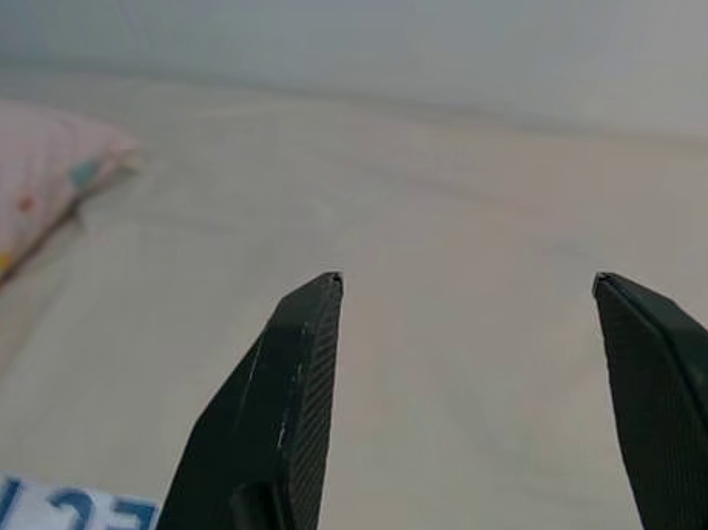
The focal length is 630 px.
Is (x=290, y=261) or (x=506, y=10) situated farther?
(x=506, y=10)

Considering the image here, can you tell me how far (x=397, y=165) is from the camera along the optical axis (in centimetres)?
73.2

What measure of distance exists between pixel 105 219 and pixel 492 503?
426mm

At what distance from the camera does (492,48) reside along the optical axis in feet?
2.55

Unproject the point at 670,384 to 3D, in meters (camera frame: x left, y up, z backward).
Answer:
(-0.041, -0.015, -0.078)

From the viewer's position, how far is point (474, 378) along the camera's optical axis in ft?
1.56

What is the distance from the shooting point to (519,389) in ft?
1.54

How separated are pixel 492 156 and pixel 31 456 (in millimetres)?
560

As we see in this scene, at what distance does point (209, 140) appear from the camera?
29.58 inches

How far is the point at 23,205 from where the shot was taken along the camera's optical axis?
0.53 m

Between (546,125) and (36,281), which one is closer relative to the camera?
(36,281)

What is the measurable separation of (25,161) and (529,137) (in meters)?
0.57

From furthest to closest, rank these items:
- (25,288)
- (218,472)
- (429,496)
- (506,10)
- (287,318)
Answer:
(506,10)
(25,288)
(429,496)
(287,318)
(218,472)

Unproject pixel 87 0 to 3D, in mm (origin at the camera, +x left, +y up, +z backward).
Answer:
(347, 345, -819)

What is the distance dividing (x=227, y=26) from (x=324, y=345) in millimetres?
803

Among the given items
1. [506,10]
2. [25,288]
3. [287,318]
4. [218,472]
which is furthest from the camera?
[506,10]

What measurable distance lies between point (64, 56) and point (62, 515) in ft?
2.28

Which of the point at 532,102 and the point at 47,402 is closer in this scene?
the point at 47,402

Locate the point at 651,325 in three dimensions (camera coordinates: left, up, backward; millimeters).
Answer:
(-42, -9, -86)

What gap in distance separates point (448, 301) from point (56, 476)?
1.014 feet

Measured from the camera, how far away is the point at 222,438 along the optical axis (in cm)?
7.4

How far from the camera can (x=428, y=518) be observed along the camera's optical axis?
0.39m

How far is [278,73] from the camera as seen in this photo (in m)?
0.84
